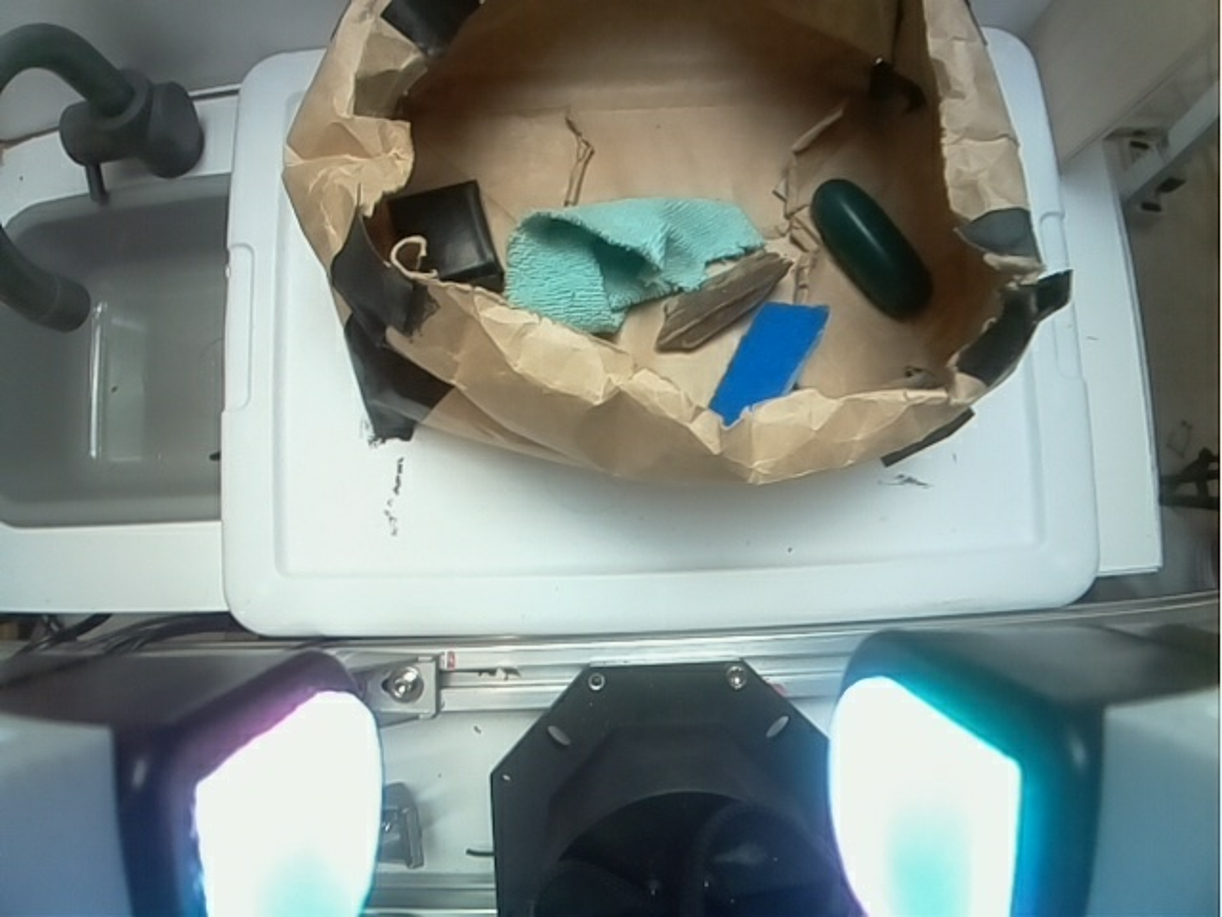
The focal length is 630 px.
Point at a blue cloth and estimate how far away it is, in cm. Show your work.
Position in the image: (621, 249)
Endpoints: (624, 199), (639, 305)
Span in the image = sqrt((639 - 624)^2 + (305 - 199)^2) = 107 px
Real span: about 4.5 cm
Depth = focal length * real span / span in the image = 630 * 4.5 / 107 = 26.5 cm
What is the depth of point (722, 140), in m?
0.299
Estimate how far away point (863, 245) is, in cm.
27.7
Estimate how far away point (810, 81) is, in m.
0.294
